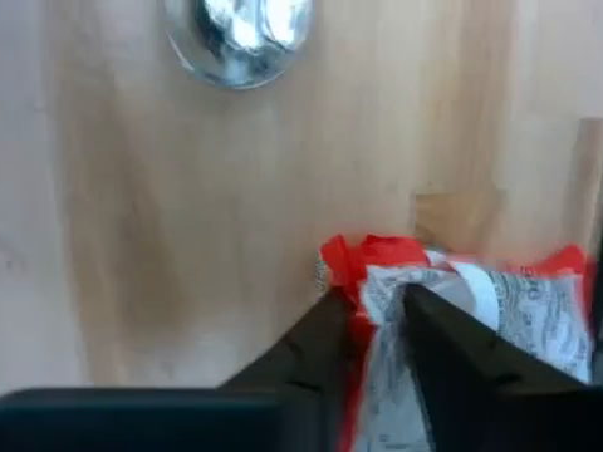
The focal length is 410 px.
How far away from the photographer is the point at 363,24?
0.098 metres

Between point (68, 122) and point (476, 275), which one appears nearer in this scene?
point (68, 122)

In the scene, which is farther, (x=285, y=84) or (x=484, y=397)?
(x=285, y=84)

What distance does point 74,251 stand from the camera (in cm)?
8.8

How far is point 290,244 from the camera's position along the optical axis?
0.105m

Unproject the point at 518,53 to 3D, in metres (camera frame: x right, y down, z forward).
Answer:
(0.066, -0.053, 0.118)

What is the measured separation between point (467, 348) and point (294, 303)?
5.2 cm

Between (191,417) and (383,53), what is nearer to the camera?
(191,417)

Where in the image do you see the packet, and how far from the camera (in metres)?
[506, 308], 0.104 metres

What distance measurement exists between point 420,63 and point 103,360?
10.7 centimetres

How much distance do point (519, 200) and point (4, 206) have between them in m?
0.140

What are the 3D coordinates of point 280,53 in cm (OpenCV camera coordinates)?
(-0.4, -3.8, 8.9)

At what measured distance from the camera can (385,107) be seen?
0.347ft

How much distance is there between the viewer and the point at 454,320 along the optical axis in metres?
0.079

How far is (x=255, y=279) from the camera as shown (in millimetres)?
104

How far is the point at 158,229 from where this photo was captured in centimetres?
9.3

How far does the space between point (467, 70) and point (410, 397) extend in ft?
0.297

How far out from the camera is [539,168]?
133 millimetres
